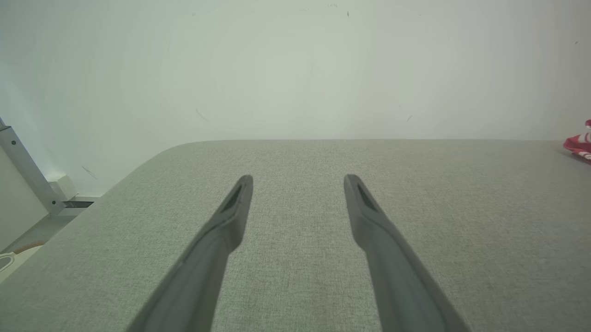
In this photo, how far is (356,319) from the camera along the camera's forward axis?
0.178m

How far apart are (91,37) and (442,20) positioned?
34.51 inches

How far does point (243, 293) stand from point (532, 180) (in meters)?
0.414

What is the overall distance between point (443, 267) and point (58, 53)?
0.969 meters

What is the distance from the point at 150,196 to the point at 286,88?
0.416 m

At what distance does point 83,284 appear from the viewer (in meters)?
0.212

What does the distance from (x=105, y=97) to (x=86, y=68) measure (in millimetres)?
83

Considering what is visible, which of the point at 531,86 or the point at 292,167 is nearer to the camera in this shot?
the point at 292,167

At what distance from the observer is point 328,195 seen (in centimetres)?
29.6

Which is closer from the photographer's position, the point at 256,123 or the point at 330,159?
the point at 330,159

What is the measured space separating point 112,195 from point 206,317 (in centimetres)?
38.9

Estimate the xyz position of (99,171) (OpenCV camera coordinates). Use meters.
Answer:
(-0.677, -0.014, 0.748)

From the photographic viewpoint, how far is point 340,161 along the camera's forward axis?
14.73 inches

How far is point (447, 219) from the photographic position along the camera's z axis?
0.824ft

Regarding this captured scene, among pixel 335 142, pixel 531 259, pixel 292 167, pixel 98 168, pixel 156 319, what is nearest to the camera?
pixel 156 319

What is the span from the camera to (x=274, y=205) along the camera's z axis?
286mm

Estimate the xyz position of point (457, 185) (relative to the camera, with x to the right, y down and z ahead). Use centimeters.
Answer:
(22.3, 1.3, 30.1)

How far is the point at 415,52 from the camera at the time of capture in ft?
1.746

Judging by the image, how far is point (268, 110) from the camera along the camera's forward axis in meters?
0.620

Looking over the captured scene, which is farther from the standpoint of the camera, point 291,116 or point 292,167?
point 291,116

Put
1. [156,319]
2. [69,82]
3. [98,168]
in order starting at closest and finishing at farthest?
1. [156,319]
2. [69,82]
3. [98,168]

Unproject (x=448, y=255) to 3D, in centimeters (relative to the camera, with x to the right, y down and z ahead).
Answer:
(15.1, 7.9, 21.5)

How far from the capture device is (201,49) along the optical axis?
0.555 meters
